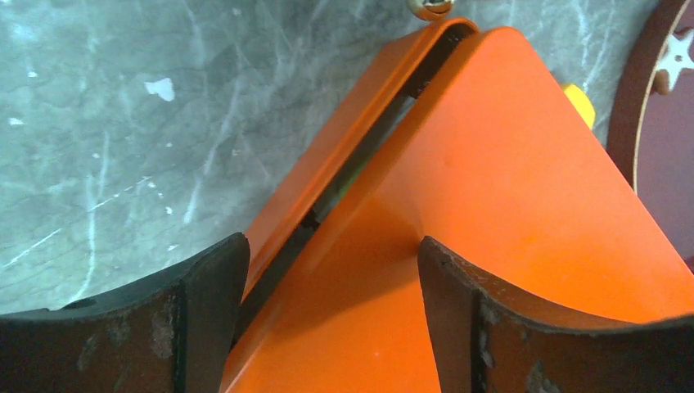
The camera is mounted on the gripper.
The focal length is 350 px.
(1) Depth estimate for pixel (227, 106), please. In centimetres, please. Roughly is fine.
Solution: approx. 18 centimetres
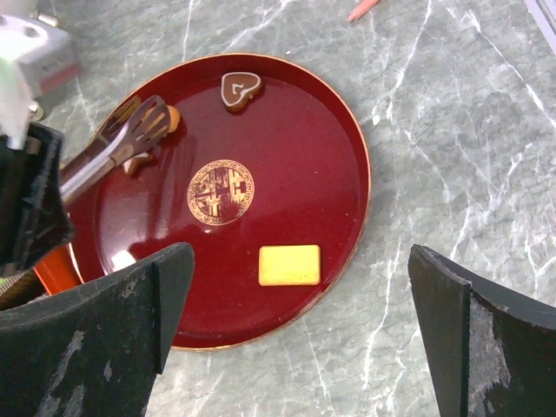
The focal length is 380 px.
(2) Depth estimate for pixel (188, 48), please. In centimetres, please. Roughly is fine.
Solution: approx. 46 centimetres
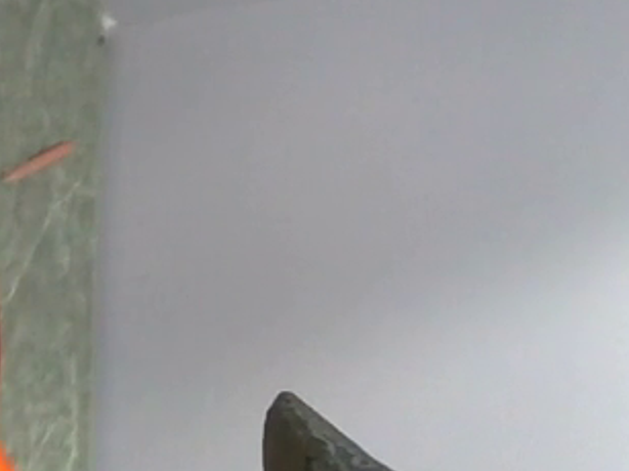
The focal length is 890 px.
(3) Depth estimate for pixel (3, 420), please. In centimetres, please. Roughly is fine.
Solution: approx. 71 centimetres
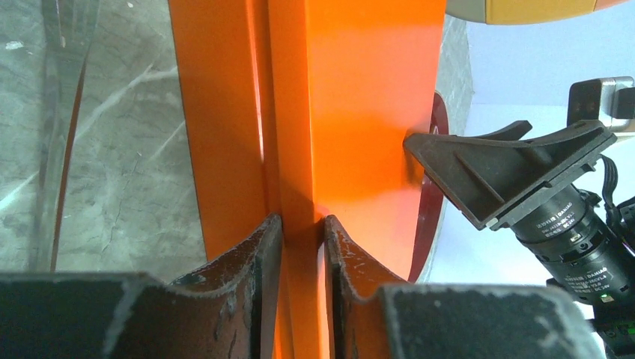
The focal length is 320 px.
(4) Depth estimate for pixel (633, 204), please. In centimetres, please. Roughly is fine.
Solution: approx. 24 centimetres
